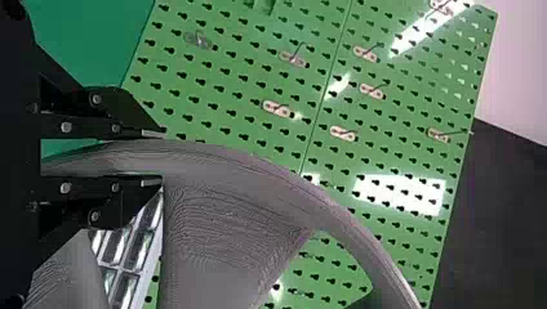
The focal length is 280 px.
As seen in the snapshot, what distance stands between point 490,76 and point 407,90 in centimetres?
34.9

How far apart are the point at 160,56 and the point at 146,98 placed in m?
0.11

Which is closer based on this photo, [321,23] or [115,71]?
[115,71]

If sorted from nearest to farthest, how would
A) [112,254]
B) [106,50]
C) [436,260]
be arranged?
1. [112,254]
2. [106,50]
3. [436,260]

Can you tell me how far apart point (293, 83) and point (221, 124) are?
0.748ft

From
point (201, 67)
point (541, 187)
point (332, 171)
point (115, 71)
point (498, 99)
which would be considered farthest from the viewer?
point (541, 187)

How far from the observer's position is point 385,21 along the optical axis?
837 mm

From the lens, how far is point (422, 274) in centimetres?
81.0

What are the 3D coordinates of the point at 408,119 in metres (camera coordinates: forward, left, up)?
(0.828, -0.405, 0.112)

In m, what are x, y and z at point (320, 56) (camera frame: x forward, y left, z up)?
(0.783, -0.135, 0.284)

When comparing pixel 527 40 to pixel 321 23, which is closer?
pixel 321 23

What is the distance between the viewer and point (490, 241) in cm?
94.3

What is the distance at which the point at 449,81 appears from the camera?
868mm

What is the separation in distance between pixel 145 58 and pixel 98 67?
14.0 centimetres

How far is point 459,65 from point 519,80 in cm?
26.4

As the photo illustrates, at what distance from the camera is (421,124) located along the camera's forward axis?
836 millimetres

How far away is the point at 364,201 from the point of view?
78.5cm

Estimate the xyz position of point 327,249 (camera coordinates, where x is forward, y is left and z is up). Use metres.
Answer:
(0.756, -0.148, -0.252)

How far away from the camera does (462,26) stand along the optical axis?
2.937ft

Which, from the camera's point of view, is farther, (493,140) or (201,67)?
(493,140)

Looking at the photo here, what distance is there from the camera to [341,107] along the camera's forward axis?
786mm

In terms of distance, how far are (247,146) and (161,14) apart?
15.56 inches

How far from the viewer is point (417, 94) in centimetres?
84.6
